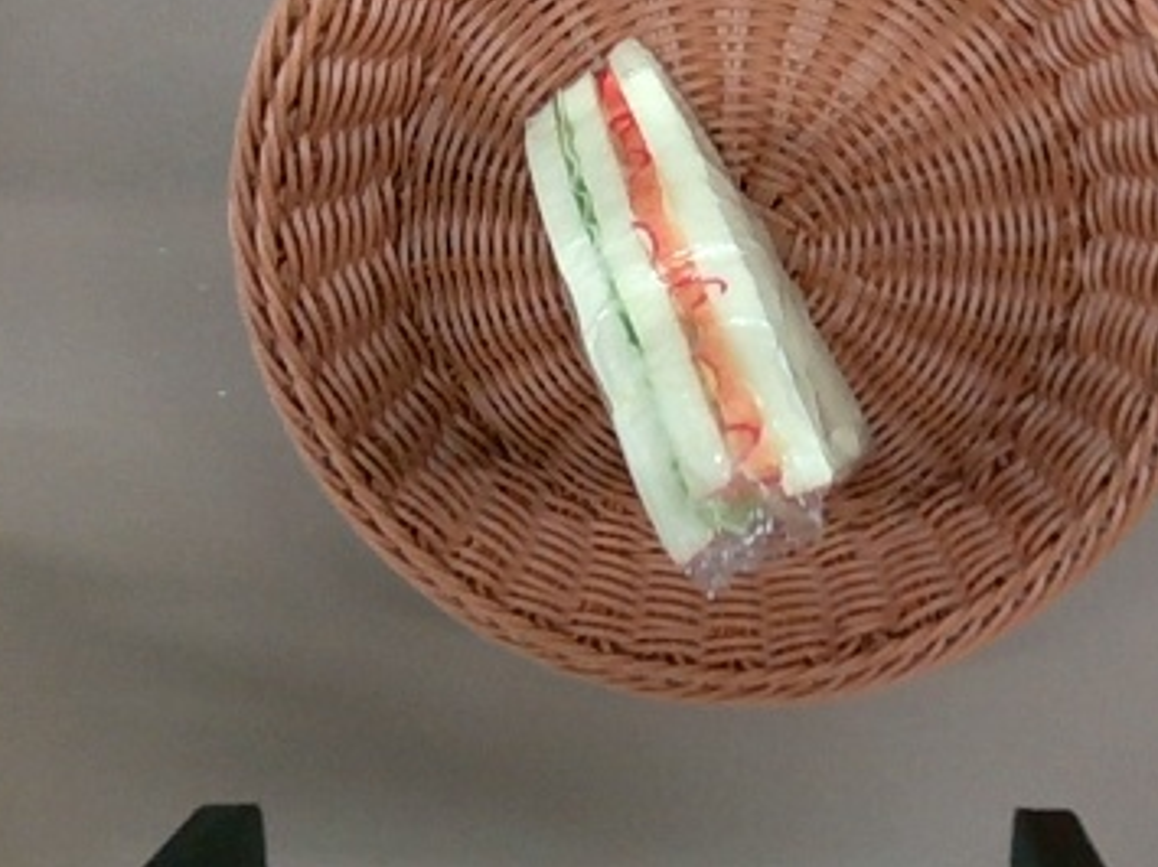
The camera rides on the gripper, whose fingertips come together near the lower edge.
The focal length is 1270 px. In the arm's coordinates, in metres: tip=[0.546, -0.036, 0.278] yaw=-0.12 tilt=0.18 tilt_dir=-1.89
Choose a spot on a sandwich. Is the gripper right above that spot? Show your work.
Sandwich: at (686, 304)
Spot straight below the gripper: (713, 409)
Error right in the picture ≈ -0.008 m
Error up in the picture ≈ 0.021 m
Picture right, in the arm's axes = (cos(yaw), sin(yaw)) = (cos(-0.12), sin(-0.12)) = (0.993, -0.120)
Picture up, in the arm's axes = (-sin(yaw), cos(yaw)) = (0.120, 0.993)
Move = error right · picture right + error up · picture up = -0.008 · (0.993, -0.120) + 0.021 · (0.120, 0.993) = (-0.005, 0.022) m
Goal = tip + move = (0.546, -0.036) + (-0.005, 0.022) = (0.541, -0.014) m
Distance to move = √((-0.005)² + 0.022²) = 0.023 m
Lined up (within 0.02 m)? 0.023 ≥ 0.02, so no
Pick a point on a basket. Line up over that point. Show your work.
Basket: at (1061, 177)
Spot straight below the gripper: (713, 409)
Error right in the picture ≈ 0.105 m
Error up in the picture ≈ 0.041 m
Picture right, in the arm's axes = (cos(yaw), sin(yaw)) = (cos(-0.12), sin(-0.12)) = (0.993, -0.120)
Picture up, in the arm's axes = (-sin(yaw), cos(yaw)) = (0.120, 0.993)
Move = error right · picture right + error up · picture up = 0.105 · (0.993, -0.120) + 0.041 · (0.120, 0.993) = (0.109, 0.028) m
Goal = tip + move = (0.546, -0.036) + (0.109, 0.028) = (0.655, -0.008) m
Distance to move = √(0.109² + 0.028²) = 0.113 m
Lined up to begin with (within 0.02 m)? 0.113 ≥ 0.02, so no
